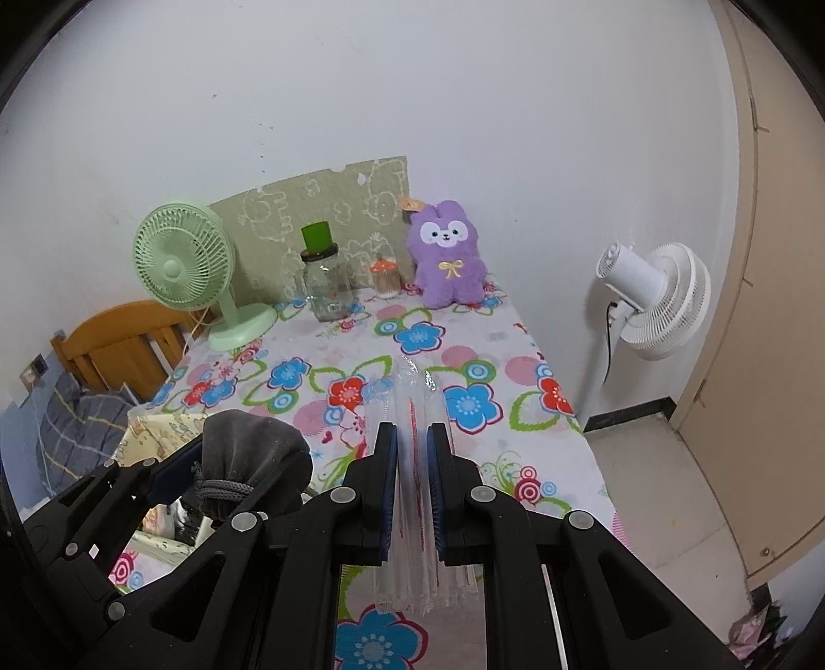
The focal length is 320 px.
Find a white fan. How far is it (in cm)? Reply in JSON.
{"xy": [663, 289], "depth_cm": 51.3}
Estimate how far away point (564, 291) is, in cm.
74.6
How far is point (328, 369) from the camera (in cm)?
48.2
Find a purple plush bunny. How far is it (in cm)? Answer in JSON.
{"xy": [442, 240], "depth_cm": 56.3}
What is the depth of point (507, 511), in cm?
7.1
